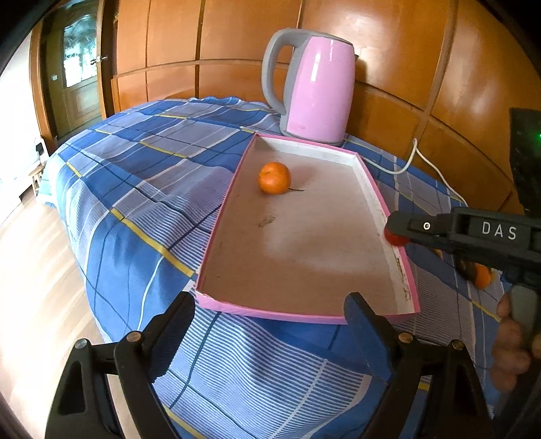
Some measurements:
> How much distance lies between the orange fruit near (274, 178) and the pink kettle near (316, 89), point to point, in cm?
about 22.6 centimetres
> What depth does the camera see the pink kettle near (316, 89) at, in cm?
about 30.5 centimetres
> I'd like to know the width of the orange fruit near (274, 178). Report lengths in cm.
about 4.0 centimetres
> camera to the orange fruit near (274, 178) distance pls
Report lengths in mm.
about 237 millimetres
